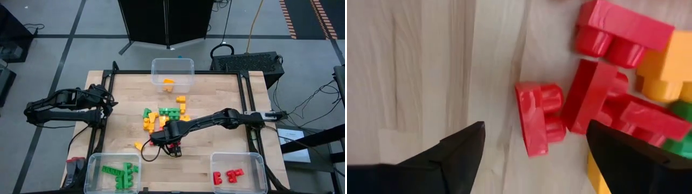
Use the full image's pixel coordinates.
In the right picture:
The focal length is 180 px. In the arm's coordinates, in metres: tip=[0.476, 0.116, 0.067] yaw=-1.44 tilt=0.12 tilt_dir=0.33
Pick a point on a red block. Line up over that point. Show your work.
Red block: at (539, 117)
Spot straight below the gripper: (534, 108)
Error right in the picture ≈ 0.005 m
Error up in the picture ≈ -0.008 m
Picture right, in the arm's axes = (cos(yaw), sin(yaw)) = (cos(-1.44), sin(-1.44)) = (0.130, -0.991)
Picture up, in the arm's axes = (-sin(yaw), cos(yaw)) = (0.991, 0.130)
Move = error right * picture right + error up * picture up = 0.005 * (0.130, -0.991) + (-0.008) * (0.991, 0.130) = (-0.007, -0.006) m
New position = tip + move = (0.476, 0.116) + (-0.007, -0.006) = (0.469, 0.110) m
Length of the move = sqrt((-0.007)^2 + (-0.006)^2) = 0.009 m
Already lined up (within 0.02 m)? 0.009 < 0.02, so yes
